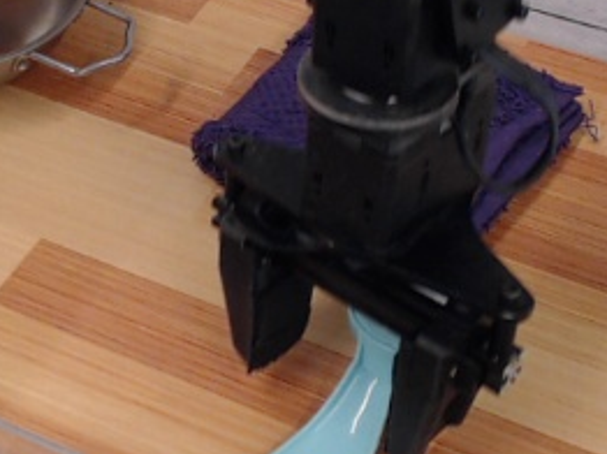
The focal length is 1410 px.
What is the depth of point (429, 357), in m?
0.36
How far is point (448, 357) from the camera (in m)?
0.36
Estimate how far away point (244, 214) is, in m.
0.40
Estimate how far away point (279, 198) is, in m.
0.38
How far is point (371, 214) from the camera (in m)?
0.35
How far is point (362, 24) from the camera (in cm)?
32.7
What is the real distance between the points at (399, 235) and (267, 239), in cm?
4.6
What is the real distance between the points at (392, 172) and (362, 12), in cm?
4.2
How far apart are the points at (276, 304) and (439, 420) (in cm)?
6.5
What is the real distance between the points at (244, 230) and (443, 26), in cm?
9.3
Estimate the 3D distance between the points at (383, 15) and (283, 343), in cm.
13.6
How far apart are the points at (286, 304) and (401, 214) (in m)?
0.07
